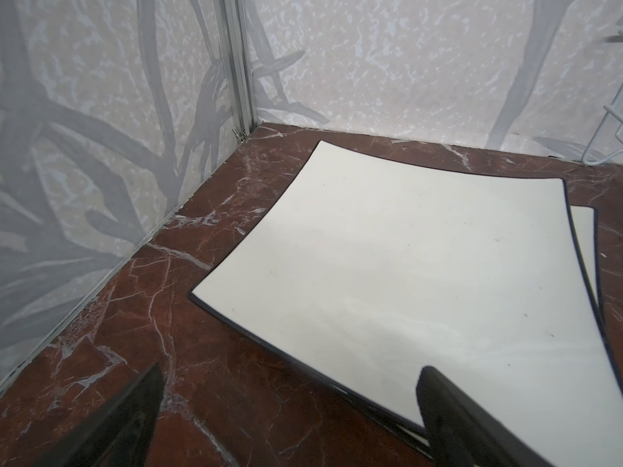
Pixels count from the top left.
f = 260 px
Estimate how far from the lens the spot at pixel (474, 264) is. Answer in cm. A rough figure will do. Close to 18 cm.
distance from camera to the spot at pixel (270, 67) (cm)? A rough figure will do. 42 cm, roughly.
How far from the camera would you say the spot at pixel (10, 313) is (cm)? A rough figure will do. That's 20 cm.
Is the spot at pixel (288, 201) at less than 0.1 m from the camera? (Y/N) N.
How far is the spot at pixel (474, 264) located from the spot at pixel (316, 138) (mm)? They're about 279 mm apart.
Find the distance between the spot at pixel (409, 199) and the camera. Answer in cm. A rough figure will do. Maybe 23 cm.
